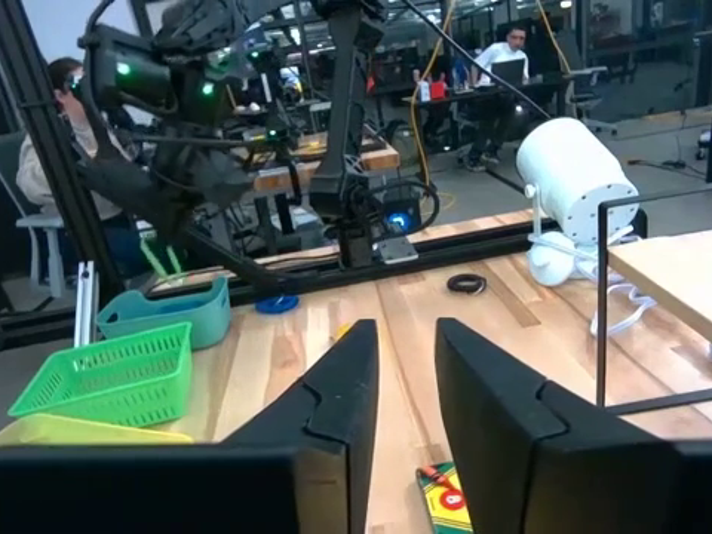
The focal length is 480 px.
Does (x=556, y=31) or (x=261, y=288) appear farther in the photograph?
(x=556, y=31)

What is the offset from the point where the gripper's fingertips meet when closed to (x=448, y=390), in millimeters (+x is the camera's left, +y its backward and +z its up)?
(-5, 14, -7)

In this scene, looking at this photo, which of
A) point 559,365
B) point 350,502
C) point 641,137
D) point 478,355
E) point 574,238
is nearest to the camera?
point 350,502

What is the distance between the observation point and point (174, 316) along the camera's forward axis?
57.1 cm

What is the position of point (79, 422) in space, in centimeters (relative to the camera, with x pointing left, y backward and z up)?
(22.0, -38.8, -12.4)

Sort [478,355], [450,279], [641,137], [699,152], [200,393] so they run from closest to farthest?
[478,355] < [200,393] < [450,279] < [699,152] < [641,137]

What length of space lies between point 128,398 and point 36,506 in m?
0.465

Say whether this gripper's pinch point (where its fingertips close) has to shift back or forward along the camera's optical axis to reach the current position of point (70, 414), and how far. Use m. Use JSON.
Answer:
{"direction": "forward", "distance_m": 0.341}

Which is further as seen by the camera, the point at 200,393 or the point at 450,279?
the point at 450,279

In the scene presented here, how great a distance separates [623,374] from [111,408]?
47.2 cm

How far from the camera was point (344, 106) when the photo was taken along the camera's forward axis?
654 mm

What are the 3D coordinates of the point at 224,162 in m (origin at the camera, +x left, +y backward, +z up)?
(0.141, -0.522, 0.113)

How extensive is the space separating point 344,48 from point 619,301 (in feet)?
1.556

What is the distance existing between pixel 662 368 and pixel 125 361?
55.0 cm

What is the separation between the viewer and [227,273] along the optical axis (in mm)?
773

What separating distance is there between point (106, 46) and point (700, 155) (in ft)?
14.080

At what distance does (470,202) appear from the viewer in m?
3.370

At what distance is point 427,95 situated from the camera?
3607 mm

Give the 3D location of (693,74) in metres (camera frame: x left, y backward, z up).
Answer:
(-2.868, -3.940, 1.631)

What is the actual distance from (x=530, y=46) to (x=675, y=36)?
49.07 inches

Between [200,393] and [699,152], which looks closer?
[200,393]

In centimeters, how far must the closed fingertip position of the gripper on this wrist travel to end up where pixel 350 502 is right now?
5.1

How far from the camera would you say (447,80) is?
3.625m

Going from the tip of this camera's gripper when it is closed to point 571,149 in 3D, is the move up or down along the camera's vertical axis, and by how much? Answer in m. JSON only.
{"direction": "up", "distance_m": 0.163}

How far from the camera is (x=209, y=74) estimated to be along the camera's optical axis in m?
0.495

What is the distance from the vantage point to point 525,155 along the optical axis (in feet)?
2.083

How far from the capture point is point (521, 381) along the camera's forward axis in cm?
7.4
